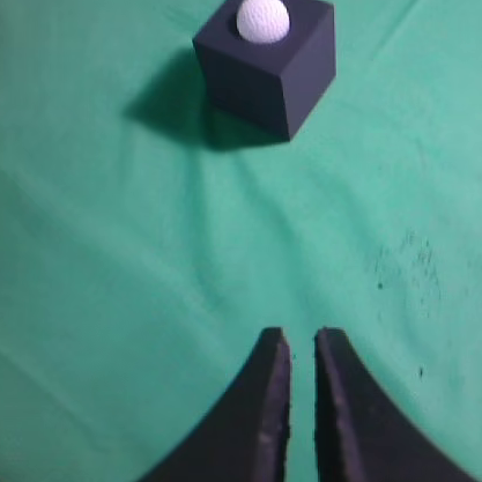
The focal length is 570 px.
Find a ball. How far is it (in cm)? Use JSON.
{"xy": [261, 14], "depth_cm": 42.4}
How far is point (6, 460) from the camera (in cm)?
37.4
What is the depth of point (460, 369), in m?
0.385
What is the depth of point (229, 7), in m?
0.449
